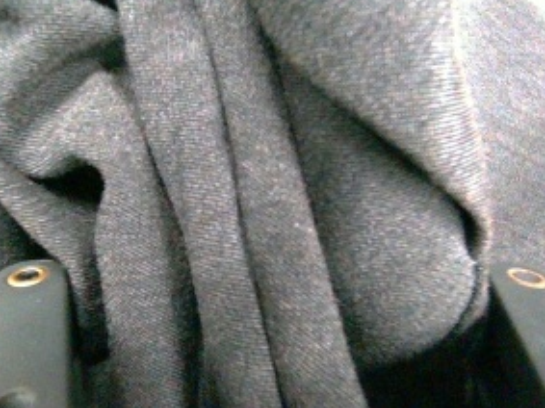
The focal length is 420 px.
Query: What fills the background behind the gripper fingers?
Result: Folds of grey fabric
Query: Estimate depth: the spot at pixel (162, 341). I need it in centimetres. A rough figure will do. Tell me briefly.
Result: 7 cm, roughly.
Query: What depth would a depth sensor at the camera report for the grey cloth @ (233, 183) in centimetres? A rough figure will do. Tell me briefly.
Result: Its depth is about 7 cm.
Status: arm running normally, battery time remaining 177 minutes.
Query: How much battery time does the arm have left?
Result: The arm has 177 minutes of battery time left.
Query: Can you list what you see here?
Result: I can see a crumpled grey cloth and two dark gripper fingers with metal-ringed holes.
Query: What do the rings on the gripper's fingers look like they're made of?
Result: They look like a brass-coloured metal.
